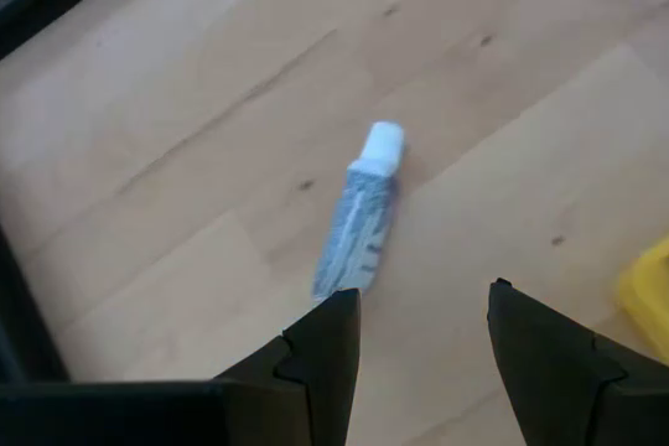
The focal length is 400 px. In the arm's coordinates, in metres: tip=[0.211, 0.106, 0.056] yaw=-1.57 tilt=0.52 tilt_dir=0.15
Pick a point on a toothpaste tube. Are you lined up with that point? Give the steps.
Toothpaste tube: pixel (363, 211)
Spot straight below the gripper: (421, 296)
Gap right in the picture ≈ -0.023 m
Gap up in the picture ≈ 0.035 m
Picture right, in the arm's axes = (cos(yaw), sin(yaw)) = (cos(-1.57), sin(-1.57)) = (0.001, -1.000)
Picture up, in the arm's axes = (-sin(yaw), cos(yaw)) = (1.000, 0.001)
Move = gap right × picture right + gap up × picture up = -0.023 × (0.001, -1.000) + 0.035 × (1.000, 0.001) = (0.035, 0.023) m
New position = tip + move = (0.211, 0.106) + (0.035, 0.023) = (0.246, 0.129) m
Length of the move = √(0.035² + 0.023²) = 0.042 m
Lined up (within 0.02 m)? 0.042 ≥ 0.02, so no
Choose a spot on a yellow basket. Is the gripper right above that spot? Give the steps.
Yellow basket: pixel (658, 299)
Spot straight below the gripper: (421, 296)
Gap right in the picture ≈ 0.097 m
Gap up in the picture ≈ -0.001 m
Picture right, in the arm's axes = (cos(yaw), sin(yaw)) = (cos(-1.57), sin(-1.57)) = (0.001, -1.000)
Picture up, in the arm's axes = (-sin(yaw), cos(yaw)) = (1.000, 0.001)
Move = gap right × picture right + gap up × picture up = 0.097 × (0.001, -1.000) + (-0.001) × (1.000, 0.001) = (-0.001, -0.097) m
New position = tip + move = (0.211, 0.106) + (-0.001, -0.097) = (0.210, 0.009) m
Length of the move = √((-0.001)² + (-0.097)²) = 0.097 m
Lined up (within 0.02 m)? 0.097 ≥ 0.02, so no
